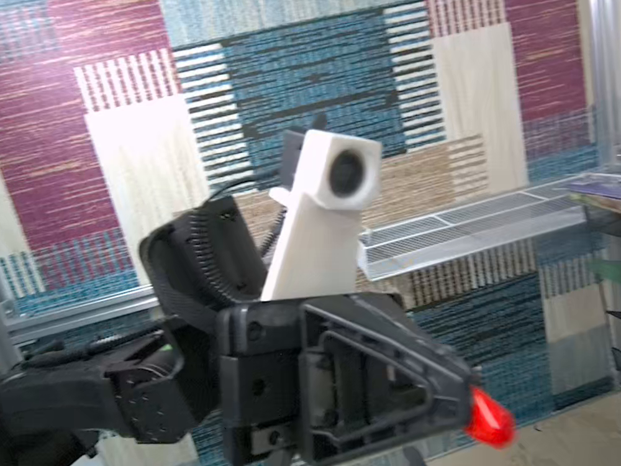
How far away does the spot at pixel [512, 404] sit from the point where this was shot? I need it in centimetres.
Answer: The depth is 77.9 centimetres.
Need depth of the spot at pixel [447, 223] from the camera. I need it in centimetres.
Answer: I'd say 67.1 centimetres.
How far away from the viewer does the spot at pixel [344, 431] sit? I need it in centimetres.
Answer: The spot at pixel [344, 431] sits about 16.7 centimetres away.
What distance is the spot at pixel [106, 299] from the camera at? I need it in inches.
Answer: Close to 25.7 inches.
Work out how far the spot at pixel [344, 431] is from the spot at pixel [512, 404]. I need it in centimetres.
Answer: About 75.9 centimetres.
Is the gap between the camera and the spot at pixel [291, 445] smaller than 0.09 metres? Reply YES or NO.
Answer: NO.
